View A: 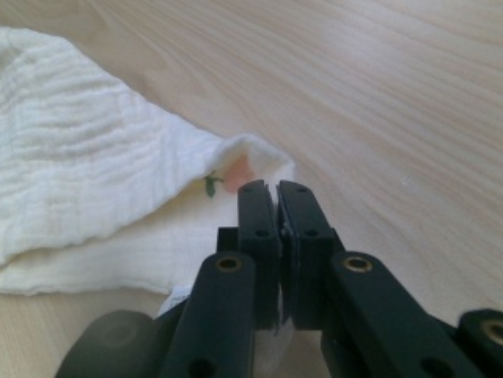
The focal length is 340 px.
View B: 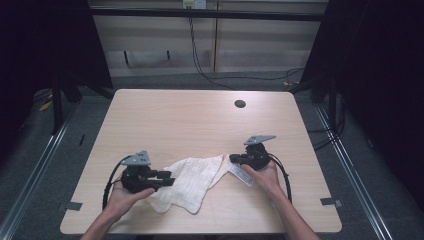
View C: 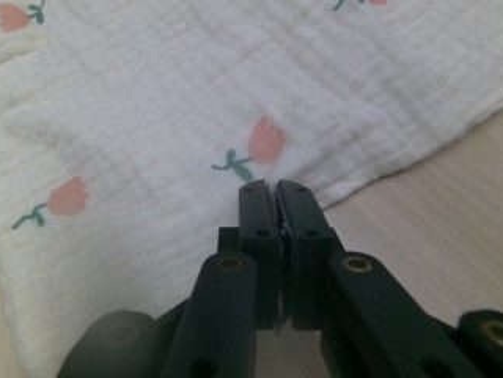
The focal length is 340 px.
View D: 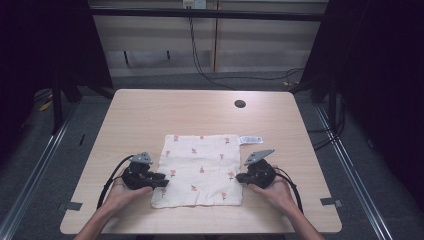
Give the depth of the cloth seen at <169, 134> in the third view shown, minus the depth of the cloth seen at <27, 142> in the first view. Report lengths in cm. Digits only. -2.1
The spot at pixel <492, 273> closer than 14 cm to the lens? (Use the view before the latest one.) yes
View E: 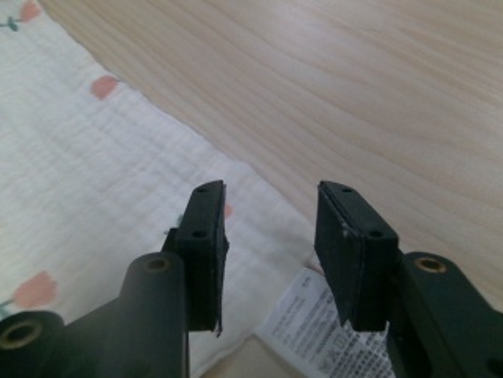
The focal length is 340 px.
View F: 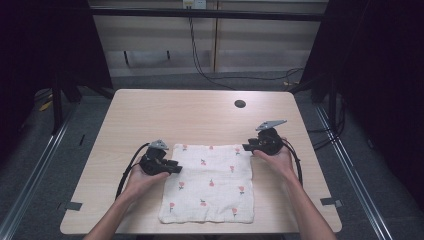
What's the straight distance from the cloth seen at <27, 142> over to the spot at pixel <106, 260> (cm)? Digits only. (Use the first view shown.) 7.0
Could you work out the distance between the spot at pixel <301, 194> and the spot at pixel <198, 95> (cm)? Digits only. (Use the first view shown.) 10.9
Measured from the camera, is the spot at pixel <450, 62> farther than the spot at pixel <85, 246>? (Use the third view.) yes
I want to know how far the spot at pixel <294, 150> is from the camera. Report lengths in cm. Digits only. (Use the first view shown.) 15.1
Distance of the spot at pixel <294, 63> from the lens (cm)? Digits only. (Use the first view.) 18.2
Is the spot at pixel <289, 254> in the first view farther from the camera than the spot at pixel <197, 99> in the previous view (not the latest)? no
